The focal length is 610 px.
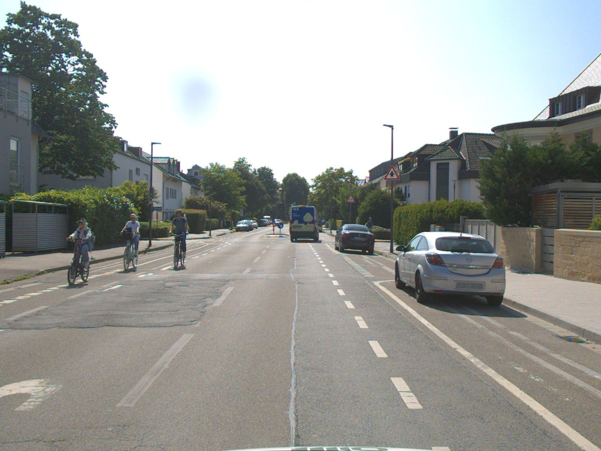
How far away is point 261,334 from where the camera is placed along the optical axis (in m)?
8.08

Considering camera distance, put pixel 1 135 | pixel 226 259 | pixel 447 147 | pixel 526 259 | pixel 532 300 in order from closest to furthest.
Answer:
pixel 532 300
pixel 526 259
pixel 226 259
pixel 1 135
pixel 447 147

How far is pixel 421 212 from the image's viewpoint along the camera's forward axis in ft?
111

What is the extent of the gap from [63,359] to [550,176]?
743 inches

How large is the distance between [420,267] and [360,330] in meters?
4.35

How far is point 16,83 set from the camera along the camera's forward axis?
1336 inches

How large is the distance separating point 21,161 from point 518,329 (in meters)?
28.4

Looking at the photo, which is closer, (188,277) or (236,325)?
(236,325)

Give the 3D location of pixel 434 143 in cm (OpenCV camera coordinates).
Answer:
(1456, -851, 6562)

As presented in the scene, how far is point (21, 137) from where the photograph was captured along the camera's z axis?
102 feet

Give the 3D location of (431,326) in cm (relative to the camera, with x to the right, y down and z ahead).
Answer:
(196, 144, 908)

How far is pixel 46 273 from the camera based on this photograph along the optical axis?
18.6m

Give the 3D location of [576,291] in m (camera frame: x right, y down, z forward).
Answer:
(5.95, 1.36, 13.00)

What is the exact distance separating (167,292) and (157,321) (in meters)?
3.79

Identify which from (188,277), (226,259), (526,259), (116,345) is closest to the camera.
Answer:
(116,345)

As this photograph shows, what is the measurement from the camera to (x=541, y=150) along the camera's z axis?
2133 cm

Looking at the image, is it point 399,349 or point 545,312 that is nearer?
point 399,349

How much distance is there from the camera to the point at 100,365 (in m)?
6.29

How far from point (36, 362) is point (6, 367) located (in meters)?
0.35

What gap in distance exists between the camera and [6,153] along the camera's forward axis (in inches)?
1158

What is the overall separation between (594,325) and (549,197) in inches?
449

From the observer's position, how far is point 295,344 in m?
7.52

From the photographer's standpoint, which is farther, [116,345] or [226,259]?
[226,259]
